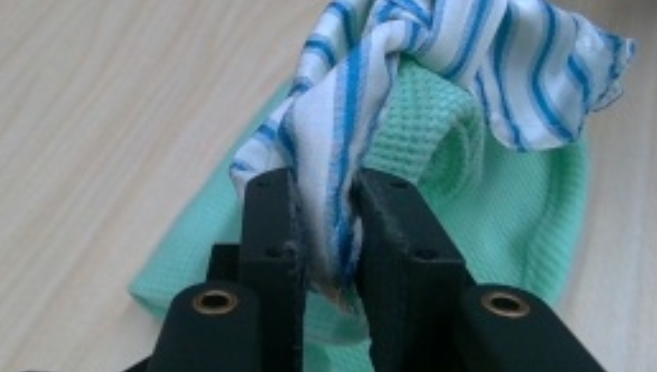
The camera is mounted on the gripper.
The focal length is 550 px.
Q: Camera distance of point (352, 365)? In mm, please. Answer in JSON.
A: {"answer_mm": 156}
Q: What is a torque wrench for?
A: It tightens bolts or nuts to a set torque.
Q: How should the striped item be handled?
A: Pinch firmly, lift slowly
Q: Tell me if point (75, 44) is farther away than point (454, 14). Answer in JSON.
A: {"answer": true}
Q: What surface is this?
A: It is a pale surface with a wood-grain look.
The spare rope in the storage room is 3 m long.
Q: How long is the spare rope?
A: 3 m
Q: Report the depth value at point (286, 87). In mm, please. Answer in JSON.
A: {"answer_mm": 240}
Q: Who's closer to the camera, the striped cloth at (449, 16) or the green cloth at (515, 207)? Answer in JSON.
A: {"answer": "striped cloth"}
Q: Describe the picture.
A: A black two-fingered gripper is closed around a blue-and-white striped cloth, with a green textured cloth beneath it on a pale wood-grain surface.
